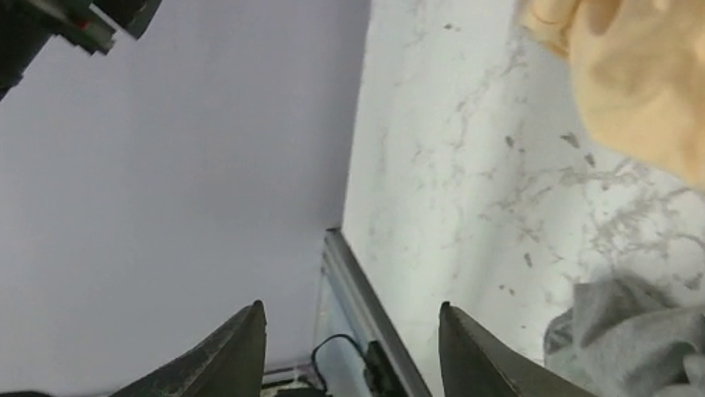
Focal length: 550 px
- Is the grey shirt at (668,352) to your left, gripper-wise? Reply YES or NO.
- NO
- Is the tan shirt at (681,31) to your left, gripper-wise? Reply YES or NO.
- NO
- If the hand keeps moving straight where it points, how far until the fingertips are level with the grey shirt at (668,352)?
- 3.3 cm
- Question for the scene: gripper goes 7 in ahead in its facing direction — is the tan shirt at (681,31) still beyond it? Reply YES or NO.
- NO
